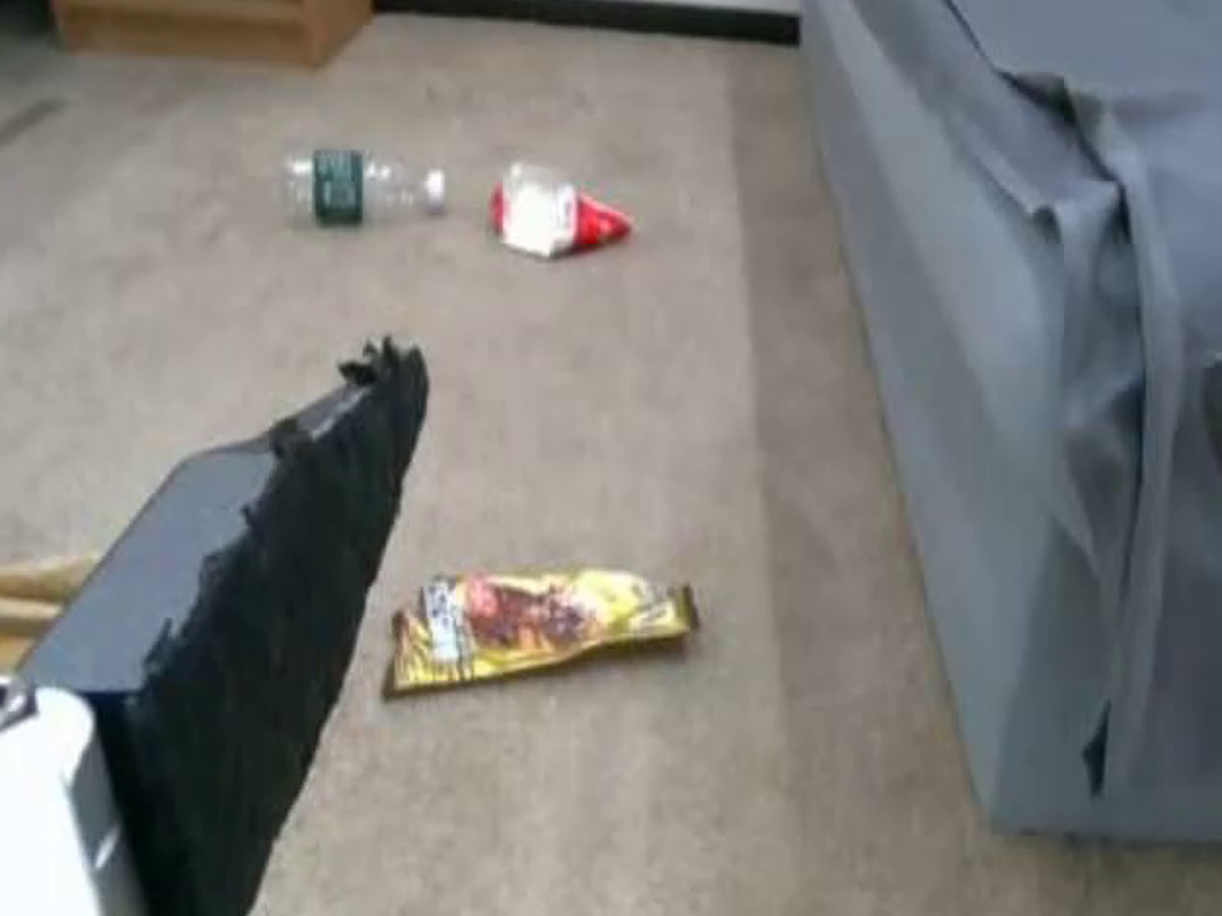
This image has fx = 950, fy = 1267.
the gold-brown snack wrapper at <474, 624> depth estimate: 64 cm
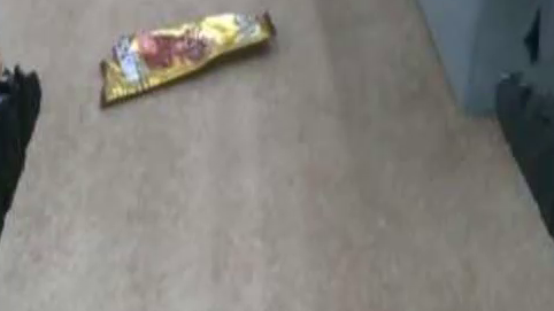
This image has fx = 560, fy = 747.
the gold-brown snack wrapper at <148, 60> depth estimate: 64 cm
